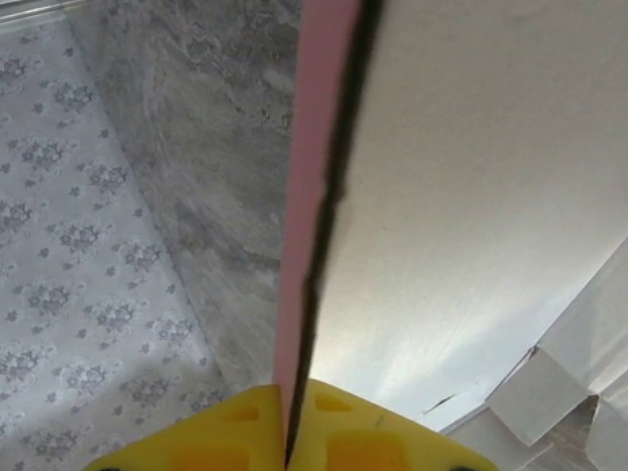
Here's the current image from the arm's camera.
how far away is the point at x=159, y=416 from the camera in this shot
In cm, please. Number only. 72.6
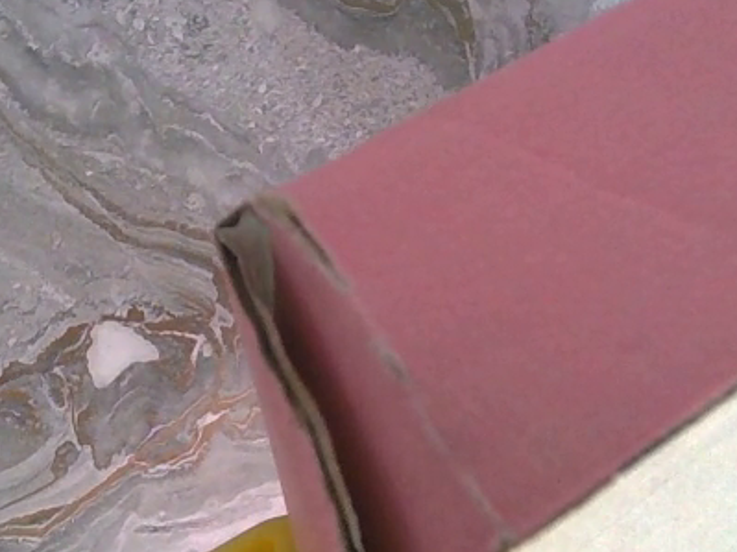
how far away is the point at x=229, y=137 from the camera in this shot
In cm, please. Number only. 24.1
